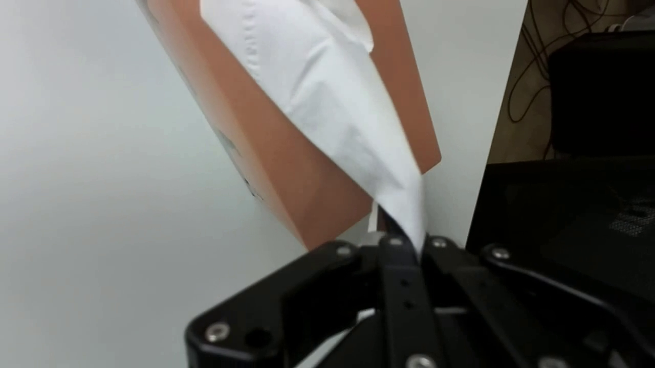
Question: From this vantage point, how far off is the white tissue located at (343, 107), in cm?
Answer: 14.1cm

